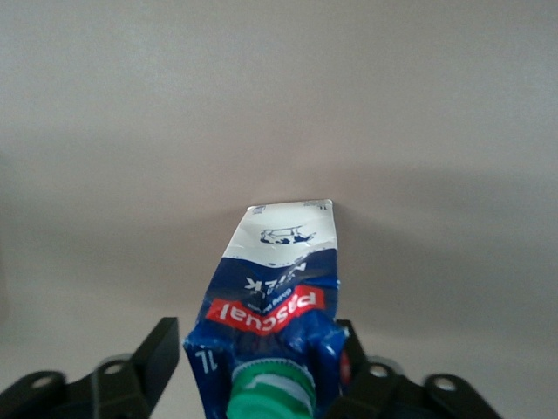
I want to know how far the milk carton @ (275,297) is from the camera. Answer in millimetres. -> 149mm.
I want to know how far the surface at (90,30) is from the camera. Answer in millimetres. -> 269mm.
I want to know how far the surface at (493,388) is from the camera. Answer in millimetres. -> 318mm.
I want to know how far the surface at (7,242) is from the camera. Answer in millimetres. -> 327mm.
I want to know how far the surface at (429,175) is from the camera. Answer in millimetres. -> 273mm.
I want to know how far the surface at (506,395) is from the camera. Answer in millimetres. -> 319mm.
